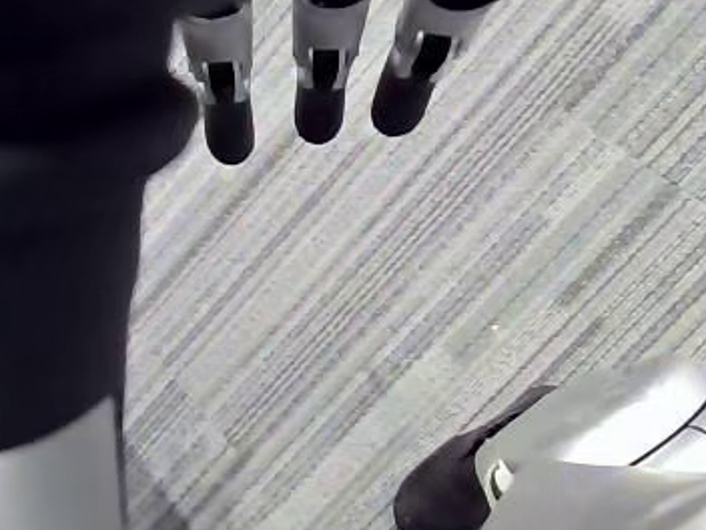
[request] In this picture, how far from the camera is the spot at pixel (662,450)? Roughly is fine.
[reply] 0.36 m
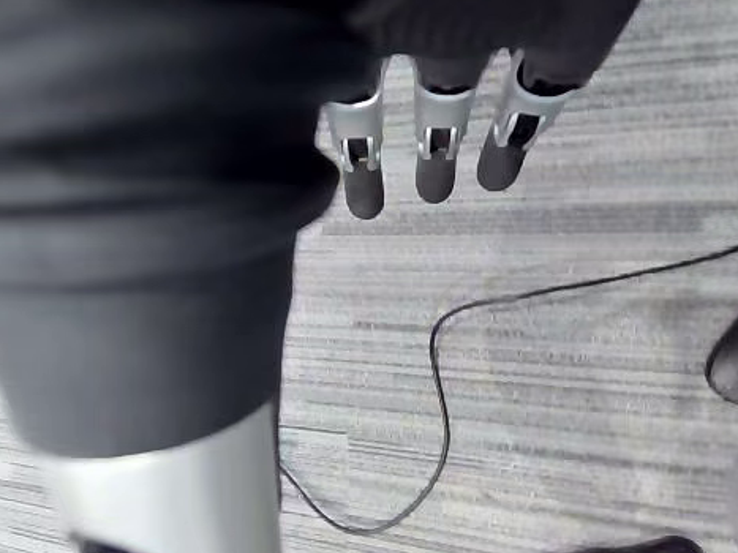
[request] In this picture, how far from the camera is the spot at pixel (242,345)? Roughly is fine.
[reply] 0.07 m
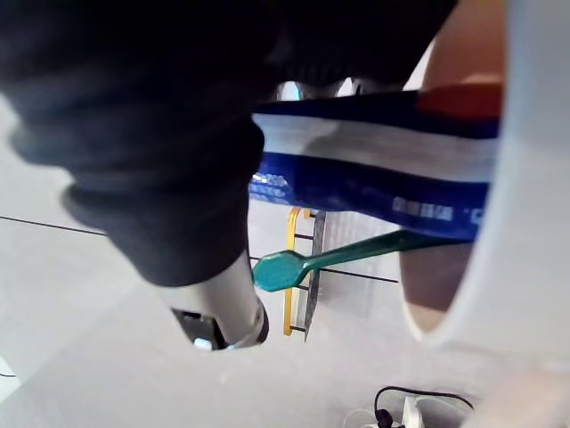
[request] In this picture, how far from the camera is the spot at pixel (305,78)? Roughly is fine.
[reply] 0.08 m
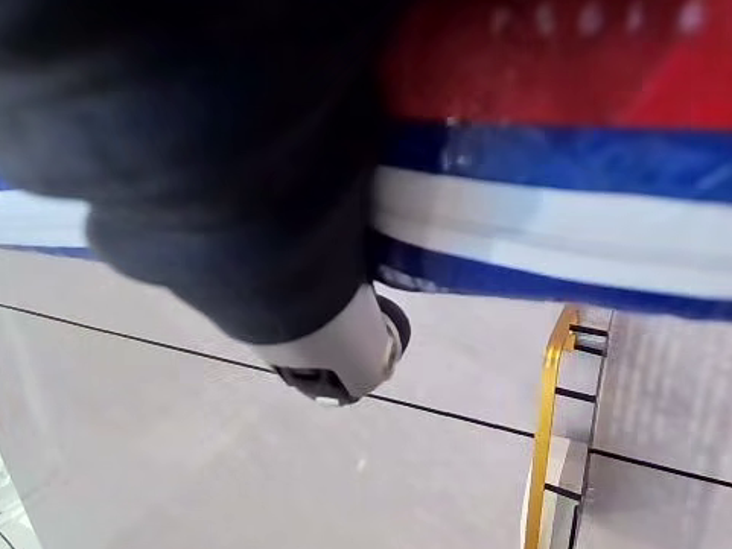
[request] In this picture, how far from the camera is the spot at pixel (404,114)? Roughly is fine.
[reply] 0.07 m
